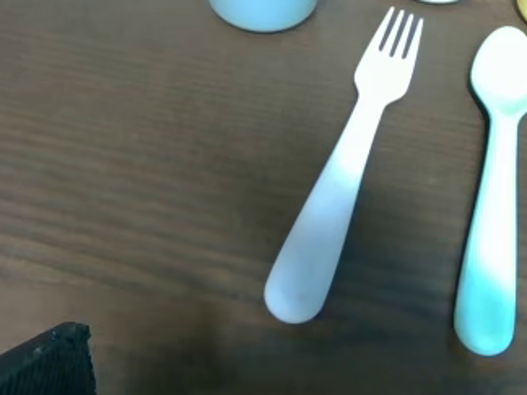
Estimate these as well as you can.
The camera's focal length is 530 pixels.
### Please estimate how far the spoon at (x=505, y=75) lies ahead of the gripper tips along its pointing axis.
17.6 centimetres

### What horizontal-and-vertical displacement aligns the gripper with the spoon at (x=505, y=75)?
right by 8.1 centimetres and up by 0.0 centimetres

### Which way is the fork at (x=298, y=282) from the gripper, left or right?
left

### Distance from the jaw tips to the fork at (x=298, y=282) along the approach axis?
8.5 centimetres

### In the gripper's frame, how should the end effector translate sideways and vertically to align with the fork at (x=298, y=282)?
left by 1.3 centimetres and down by 5.1 centimetres

